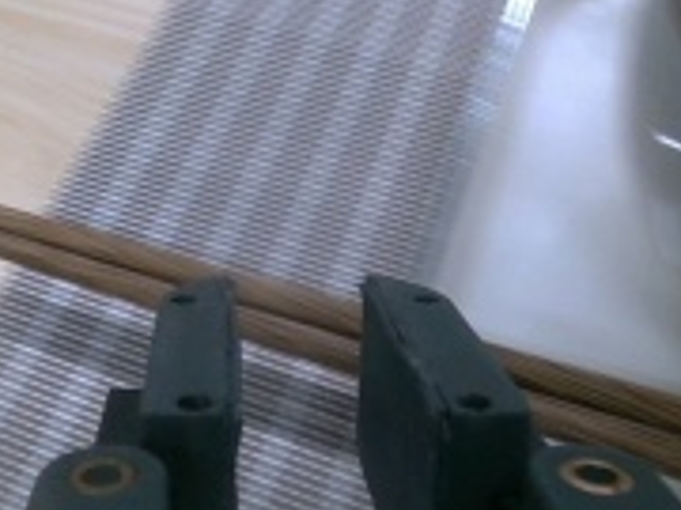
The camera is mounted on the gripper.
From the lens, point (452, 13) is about 203 mm away.
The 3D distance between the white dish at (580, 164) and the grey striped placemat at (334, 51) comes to 60 mm.
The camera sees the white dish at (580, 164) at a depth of 178 mm.
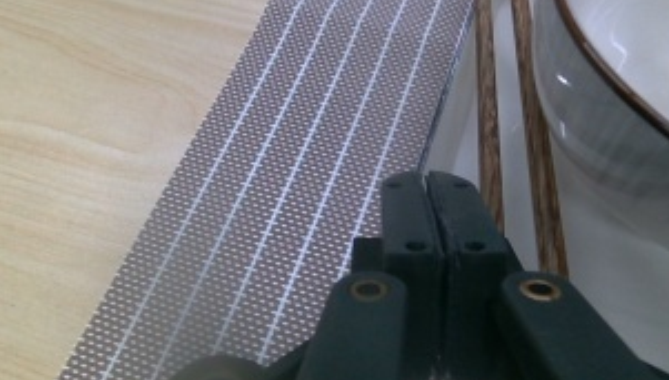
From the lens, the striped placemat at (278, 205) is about 151 mm away.
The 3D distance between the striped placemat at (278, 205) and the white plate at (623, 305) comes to 101 mm.
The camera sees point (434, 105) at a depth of 159 mm.
